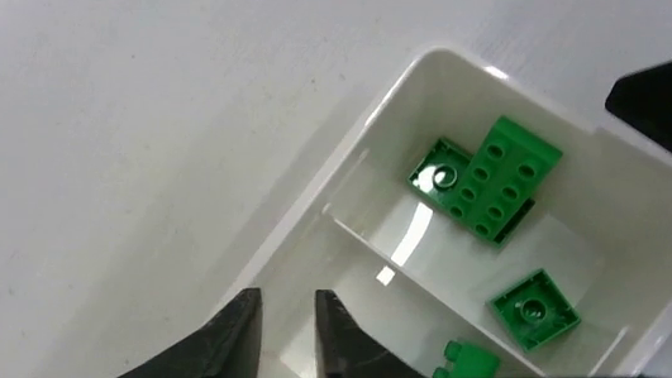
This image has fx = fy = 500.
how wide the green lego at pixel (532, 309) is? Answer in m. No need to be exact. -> 0.03 m
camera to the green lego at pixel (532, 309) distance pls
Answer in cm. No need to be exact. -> 26 cm
